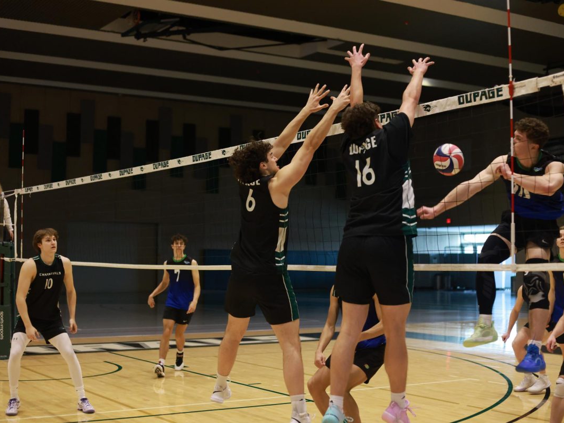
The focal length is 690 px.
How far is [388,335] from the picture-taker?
3.94m

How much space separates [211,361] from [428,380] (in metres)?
3.16

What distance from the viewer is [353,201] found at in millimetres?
4107

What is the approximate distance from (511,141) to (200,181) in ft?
60.0

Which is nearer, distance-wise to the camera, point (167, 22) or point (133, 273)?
point (167, 22)

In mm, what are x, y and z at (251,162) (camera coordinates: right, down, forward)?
(-195, -315, 4423)

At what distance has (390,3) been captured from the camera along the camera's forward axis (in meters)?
13.7

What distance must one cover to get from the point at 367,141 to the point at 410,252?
2.27 ft

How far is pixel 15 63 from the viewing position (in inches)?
713

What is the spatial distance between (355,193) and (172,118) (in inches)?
737

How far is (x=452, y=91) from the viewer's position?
818 inches

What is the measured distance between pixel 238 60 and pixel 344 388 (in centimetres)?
1498

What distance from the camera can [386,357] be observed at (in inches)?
157

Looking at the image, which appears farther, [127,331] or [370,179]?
[127,331]

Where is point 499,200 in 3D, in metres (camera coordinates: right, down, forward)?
(6.30, -0.32, 19.92)

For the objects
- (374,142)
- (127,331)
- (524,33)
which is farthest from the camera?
(524,33)

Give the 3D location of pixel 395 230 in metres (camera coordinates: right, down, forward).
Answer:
(0.64, 0.11, 3.86)

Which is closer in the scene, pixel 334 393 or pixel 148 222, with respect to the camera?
pixel 334 393

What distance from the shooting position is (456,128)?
18.4 m

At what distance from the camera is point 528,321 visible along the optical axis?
255 inches

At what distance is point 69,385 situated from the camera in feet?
24.9

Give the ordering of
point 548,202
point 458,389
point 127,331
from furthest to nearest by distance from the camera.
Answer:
1. point 127,331
2. point 458,389
3. point 548,202

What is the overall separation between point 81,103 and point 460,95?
58.9 feet
